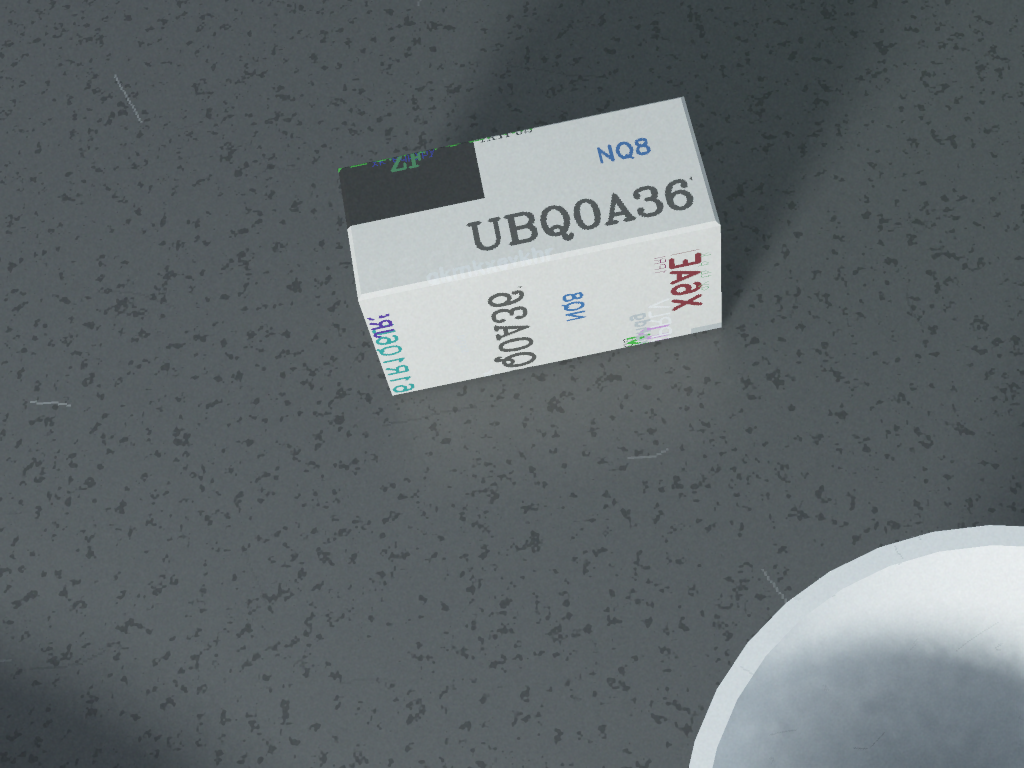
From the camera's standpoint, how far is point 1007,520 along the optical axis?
333mm

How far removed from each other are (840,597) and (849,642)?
1.4 cm

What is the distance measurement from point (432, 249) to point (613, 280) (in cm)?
3.6

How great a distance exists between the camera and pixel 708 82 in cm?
39.1

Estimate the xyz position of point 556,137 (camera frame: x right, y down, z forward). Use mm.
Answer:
(9, -49, 339)

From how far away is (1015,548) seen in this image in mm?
234

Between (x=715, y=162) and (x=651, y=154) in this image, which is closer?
(x=651, y=154)

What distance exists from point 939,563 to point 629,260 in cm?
11.2

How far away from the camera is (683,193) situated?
1.081 ft

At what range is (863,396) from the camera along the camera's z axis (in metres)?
0.35

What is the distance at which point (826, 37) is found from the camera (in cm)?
39.4

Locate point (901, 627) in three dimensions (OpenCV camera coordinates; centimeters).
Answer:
(5.6, 3.5, 24.9)

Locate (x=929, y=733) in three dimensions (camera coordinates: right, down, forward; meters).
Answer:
(0.068, 0.057, 0.279)

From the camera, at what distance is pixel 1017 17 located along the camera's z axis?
1.281 ft

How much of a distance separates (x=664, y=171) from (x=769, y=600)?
85mm

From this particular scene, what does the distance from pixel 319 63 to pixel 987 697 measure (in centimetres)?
22.1

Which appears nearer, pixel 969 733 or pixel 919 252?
pixel 969 733

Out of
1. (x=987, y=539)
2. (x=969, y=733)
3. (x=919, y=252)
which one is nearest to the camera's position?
(x=987, y=539)

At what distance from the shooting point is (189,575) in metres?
0.35

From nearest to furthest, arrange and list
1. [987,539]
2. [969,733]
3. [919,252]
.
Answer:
[987,539] → [969,733] → [919,252]

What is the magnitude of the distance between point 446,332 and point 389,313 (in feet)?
0.05

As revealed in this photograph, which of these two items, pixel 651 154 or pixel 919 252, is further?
pixel 919 252

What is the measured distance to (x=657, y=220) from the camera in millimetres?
327
